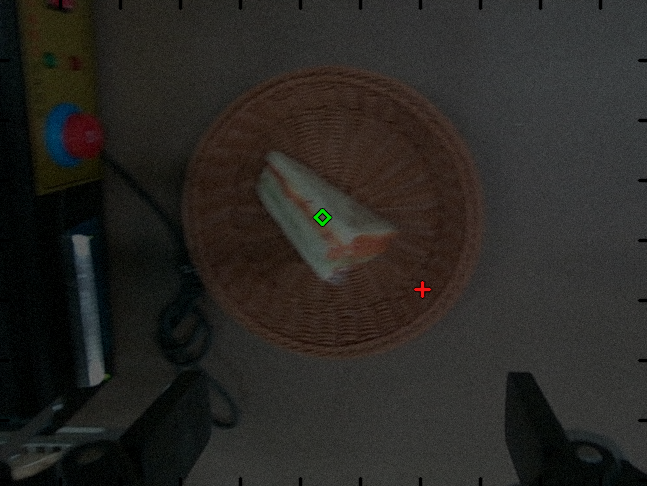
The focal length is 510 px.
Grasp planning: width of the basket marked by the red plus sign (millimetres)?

Looks like 291 millimetres.

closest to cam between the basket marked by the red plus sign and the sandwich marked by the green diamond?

The sandwich, I think.

